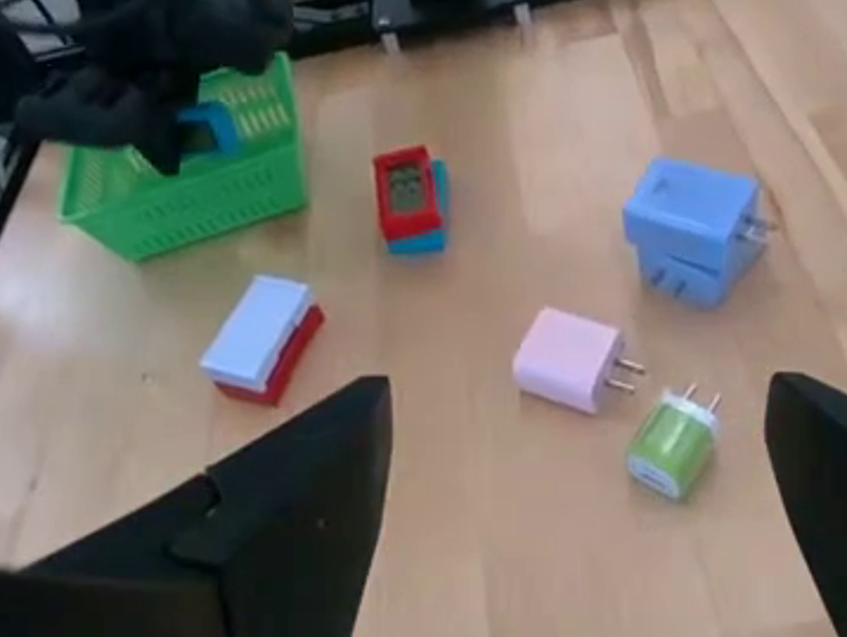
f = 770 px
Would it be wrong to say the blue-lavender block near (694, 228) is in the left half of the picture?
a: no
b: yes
b
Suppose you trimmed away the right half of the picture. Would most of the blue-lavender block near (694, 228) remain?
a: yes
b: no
b
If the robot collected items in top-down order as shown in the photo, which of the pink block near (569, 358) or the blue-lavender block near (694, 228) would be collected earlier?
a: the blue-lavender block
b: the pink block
a
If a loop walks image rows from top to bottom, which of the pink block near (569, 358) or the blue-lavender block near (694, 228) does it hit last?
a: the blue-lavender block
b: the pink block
b
